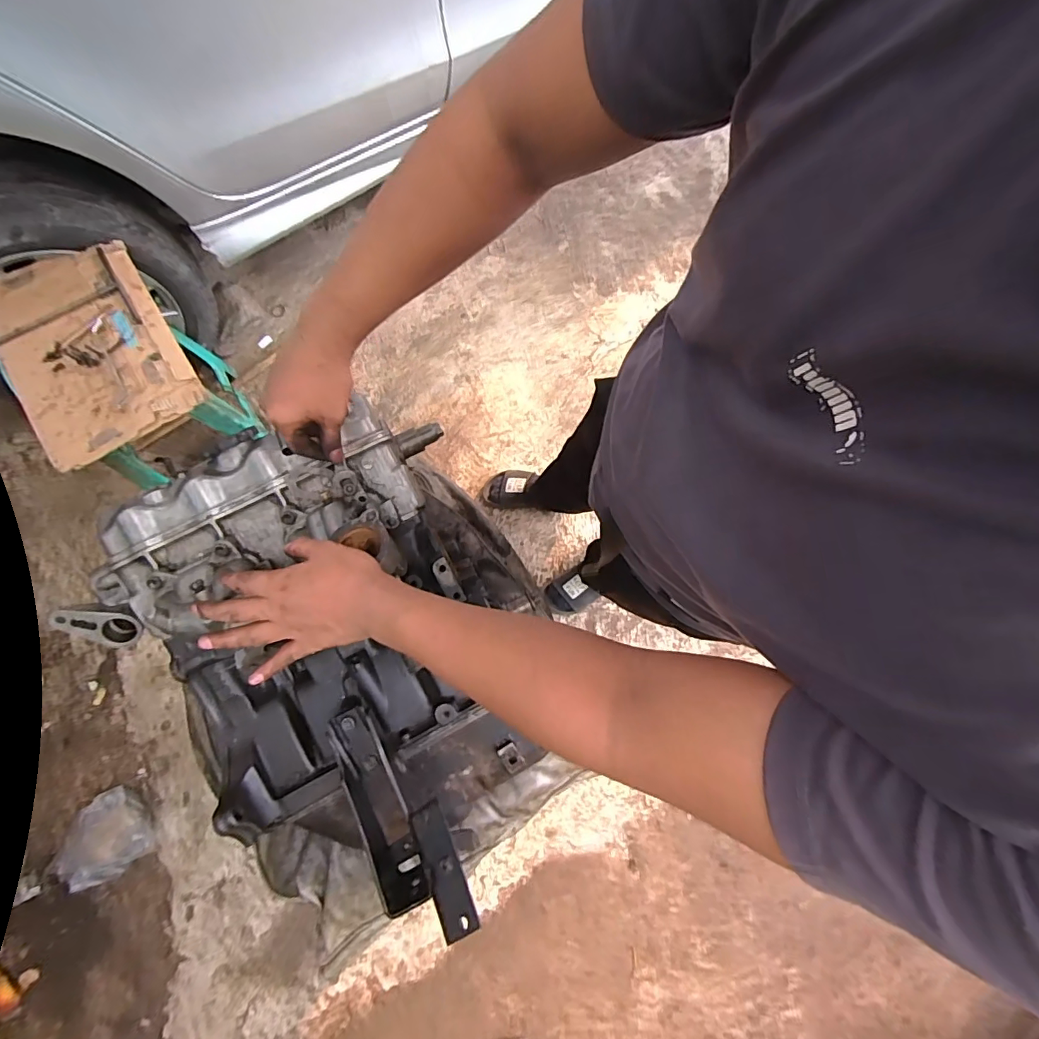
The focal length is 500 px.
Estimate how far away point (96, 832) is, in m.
1.060
